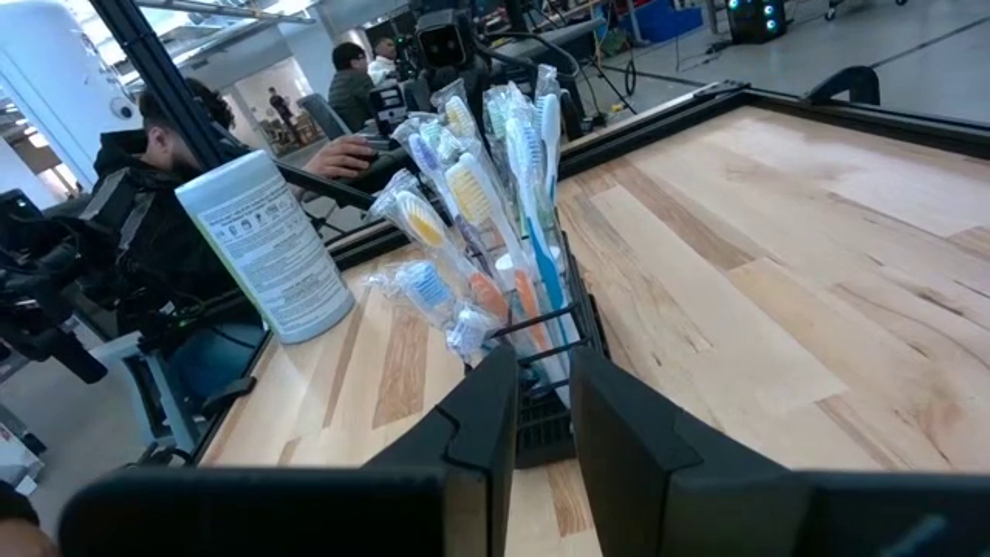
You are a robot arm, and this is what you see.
The fingertips will meet the toothbrush near column 421, row 217 after a gripper-frame move of 4.5 centimeters left, 0.2 centimeters up and 13.1 centimeters forward.
